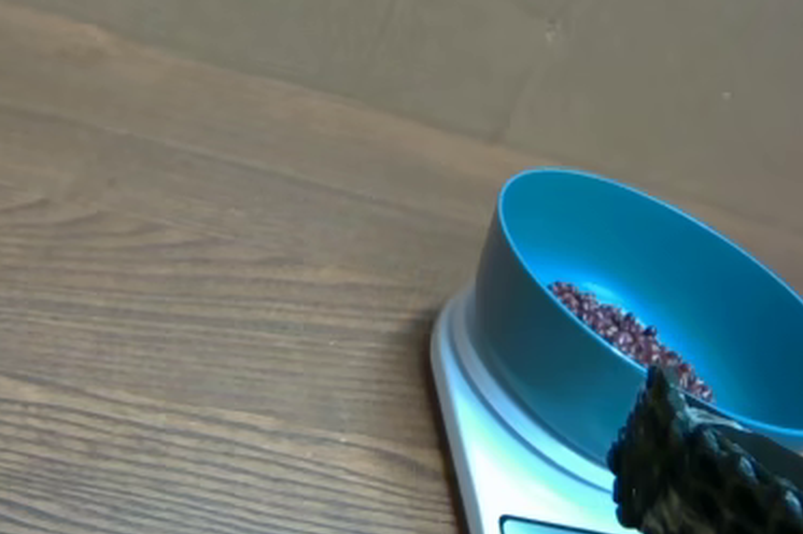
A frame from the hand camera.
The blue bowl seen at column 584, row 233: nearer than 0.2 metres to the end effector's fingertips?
No.

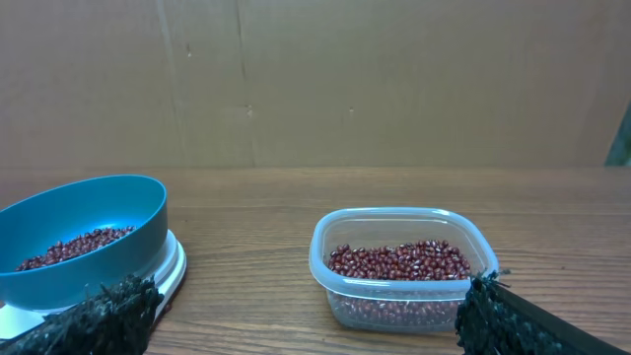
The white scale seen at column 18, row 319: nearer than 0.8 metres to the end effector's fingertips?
Yes.

